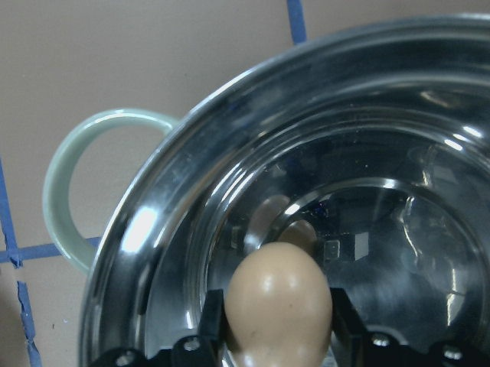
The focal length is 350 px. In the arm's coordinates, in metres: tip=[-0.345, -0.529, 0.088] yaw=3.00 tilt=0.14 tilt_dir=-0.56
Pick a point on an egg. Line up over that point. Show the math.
Egg: at (278, 300)
Going straight down, the gripper lands at: (274, 311)
Gap right in the picture ≈ 0.003 m
Gap up in the picture ≈ 0.017 m
Picture right, in the arm's axes = (cos(yaw), sin(yaw)) = (cos(3.00), sin(3.00)) = (-0.990, 0.141)
Picture up, in the arm's axes = (-sin(yaw), cos(yaw)) = (-0.141, -0.990)
Move = gap right × picture right + gap up × picture up = 0.003 × (-0.990, 0.141) + 0.017 × (-0.141, -0.990) = (-0.005, -0.016) m
New position = tip + move = (-0.345, -0.529) + (-0.005, -0.016) = (-0.350, -0.545) m
Length of the move = √((-0.005)² + (-0.016)²) = 0.017 m
Lined up already (within 0.02 m)? 0.017 < 0.02, so yes
